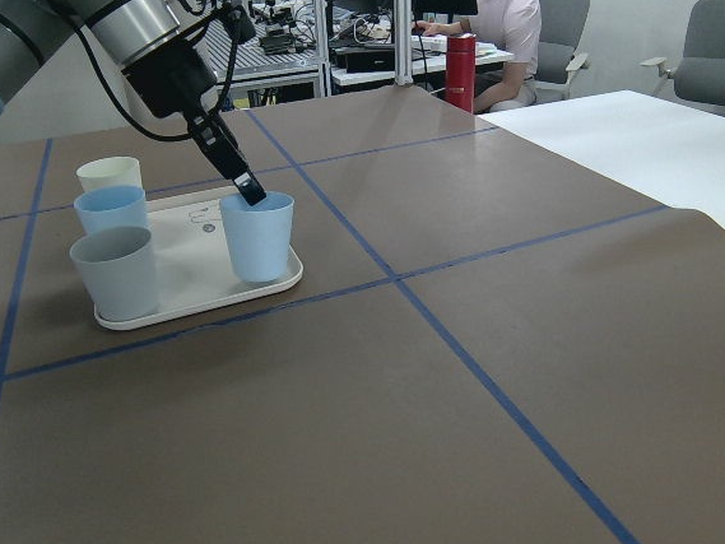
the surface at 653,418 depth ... 459 millimetres
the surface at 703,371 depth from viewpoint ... 501 millimetres
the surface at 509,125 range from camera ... 1438 millimetres
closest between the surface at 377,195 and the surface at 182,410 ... the surface at 182,410
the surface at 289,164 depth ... 988 millimetres
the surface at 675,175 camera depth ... 1121 millimetres
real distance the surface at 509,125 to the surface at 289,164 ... 684 millimetres
